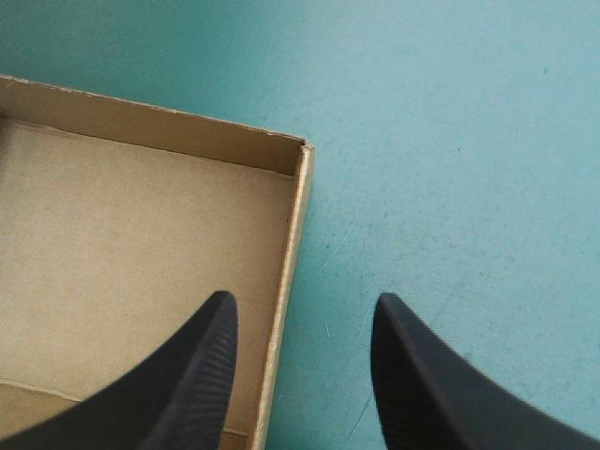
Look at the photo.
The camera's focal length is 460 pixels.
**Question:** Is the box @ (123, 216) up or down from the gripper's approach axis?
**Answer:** Move the gripper down.

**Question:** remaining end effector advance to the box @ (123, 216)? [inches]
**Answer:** Estimated 7.9 in.

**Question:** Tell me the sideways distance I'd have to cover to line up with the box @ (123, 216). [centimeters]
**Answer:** Should be 12.6 cm left.

